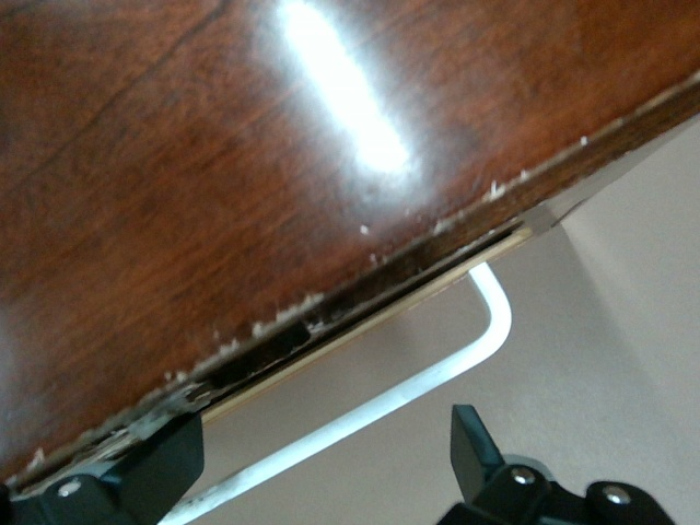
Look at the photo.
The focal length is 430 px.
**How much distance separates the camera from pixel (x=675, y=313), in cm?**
About 28.2 centimeters

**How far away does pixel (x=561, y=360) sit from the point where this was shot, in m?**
About 0.289 meters

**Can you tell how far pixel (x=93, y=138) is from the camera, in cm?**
About 12.6 centimeters

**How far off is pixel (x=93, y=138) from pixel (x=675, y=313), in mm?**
About 340 millimeters

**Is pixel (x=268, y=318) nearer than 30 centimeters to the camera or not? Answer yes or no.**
Yes

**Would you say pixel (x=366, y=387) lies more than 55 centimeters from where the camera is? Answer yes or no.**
No

